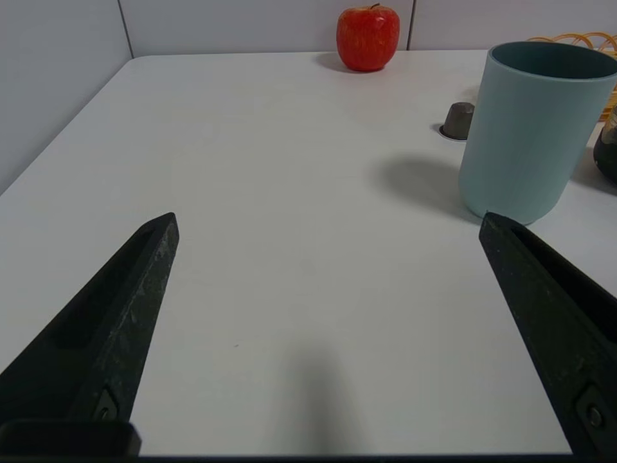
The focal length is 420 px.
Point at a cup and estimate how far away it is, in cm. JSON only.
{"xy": [536, 132], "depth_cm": 23.2}
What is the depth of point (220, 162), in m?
0.360
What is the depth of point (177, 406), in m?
0.190
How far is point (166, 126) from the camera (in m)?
0.418
